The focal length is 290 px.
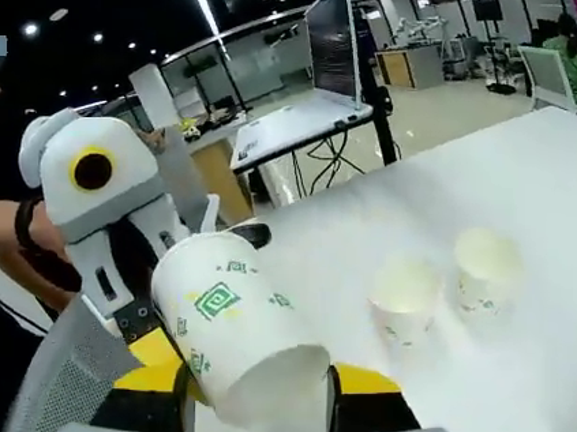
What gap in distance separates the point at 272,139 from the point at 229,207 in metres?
1.523

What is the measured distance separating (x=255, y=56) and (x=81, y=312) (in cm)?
557.8

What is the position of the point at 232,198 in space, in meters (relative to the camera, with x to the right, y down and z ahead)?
(-0.387, -0.124, 1.965)

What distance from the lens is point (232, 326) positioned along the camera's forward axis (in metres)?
0.105

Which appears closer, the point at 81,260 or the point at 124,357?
the point at 81,260

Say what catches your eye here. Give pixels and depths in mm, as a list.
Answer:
- cup [235,334]: 102 mm

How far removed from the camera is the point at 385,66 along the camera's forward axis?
4.304 meters

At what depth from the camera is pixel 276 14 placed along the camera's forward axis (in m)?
4.519

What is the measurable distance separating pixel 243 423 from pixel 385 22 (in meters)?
6.159

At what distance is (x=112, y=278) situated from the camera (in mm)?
141

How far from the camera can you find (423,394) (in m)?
0.208

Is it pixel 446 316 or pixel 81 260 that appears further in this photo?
pixel 446 316

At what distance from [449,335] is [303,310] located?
0.184 meters

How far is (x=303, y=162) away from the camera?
2.803 metres

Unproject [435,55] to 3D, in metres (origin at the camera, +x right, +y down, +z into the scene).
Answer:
(2.459, -2.591, 3.664)

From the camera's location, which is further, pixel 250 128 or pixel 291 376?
pixel 250 128

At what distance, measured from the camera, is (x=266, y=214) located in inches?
23.60

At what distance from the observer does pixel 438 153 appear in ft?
1.925
